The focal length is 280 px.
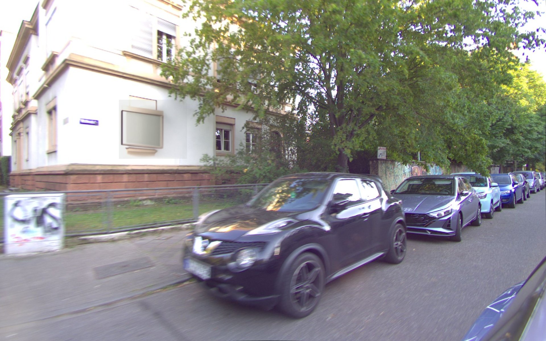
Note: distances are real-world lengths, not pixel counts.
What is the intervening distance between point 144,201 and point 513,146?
1145 inches

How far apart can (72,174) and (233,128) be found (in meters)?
7.97

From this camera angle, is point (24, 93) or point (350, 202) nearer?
point (350, 202)

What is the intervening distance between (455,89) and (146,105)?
1047 cm

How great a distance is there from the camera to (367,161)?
1567cm

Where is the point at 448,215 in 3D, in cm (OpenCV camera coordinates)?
(380, 99, 599)

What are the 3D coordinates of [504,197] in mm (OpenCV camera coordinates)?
(9422, 1171, 11337)

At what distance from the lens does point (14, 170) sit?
22.2 m

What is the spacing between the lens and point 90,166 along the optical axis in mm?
9664

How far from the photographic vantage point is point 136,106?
436 inches

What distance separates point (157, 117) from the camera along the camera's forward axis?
11.8 metres

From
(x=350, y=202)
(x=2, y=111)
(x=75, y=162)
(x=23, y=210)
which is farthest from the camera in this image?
(x=2, y=111)

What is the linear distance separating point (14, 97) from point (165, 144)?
19120 millimetres

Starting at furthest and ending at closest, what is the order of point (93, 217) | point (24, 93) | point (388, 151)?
point (24, 93), point (388, 151), point (93, 217)

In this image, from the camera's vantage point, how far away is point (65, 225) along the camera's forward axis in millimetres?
6588

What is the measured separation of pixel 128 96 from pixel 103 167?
9.04ft

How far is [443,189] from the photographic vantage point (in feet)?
25.2

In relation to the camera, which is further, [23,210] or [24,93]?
[24,93]

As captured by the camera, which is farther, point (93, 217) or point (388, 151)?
point (388, 151)

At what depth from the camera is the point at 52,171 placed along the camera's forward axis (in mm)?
11071

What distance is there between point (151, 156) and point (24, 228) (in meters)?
6.47

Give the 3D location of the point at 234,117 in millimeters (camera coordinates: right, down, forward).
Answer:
(-1914, -2593, 15320)

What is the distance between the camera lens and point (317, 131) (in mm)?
12953
